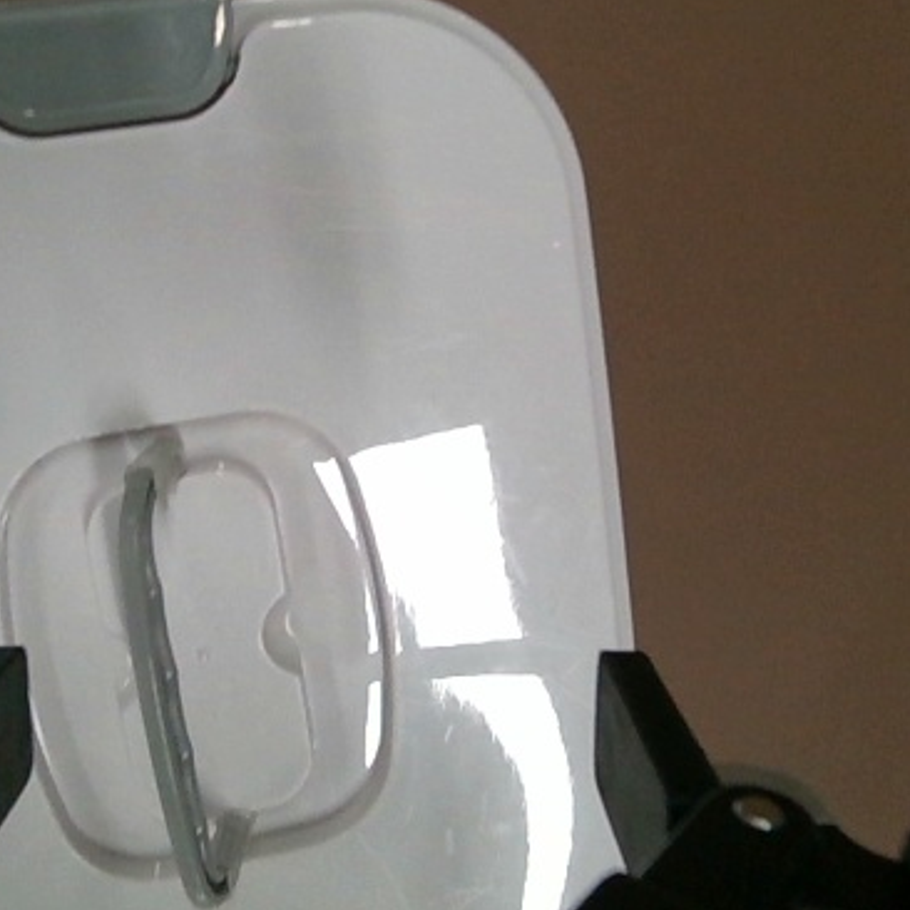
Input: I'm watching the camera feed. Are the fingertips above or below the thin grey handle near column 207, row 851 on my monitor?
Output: In the 2D image, the fingertips are above the thin grey handle near column 207, row 851.
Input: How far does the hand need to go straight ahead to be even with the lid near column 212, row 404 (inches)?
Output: 3.3 inches forward.
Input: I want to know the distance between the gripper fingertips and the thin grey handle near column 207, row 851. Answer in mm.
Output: About 117 millimeters straight-line.
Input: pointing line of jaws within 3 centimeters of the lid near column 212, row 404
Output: no
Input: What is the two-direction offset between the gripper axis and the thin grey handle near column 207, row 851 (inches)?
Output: It's 1.3 inches left and 3.1 inches down.
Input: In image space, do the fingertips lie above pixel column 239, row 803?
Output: Yes.
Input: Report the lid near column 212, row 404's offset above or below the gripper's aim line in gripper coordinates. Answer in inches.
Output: Move the gripper 1.5 inches up.
